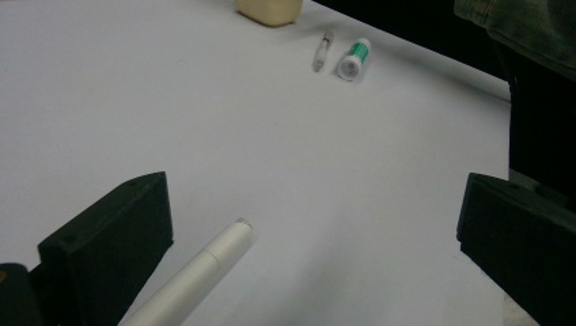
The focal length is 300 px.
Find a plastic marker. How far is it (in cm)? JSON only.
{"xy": [197, 276], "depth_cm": 14.1}
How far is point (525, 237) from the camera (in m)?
0.07
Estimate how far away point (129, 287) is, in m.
0.07
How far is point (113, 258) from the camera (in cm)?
6.2
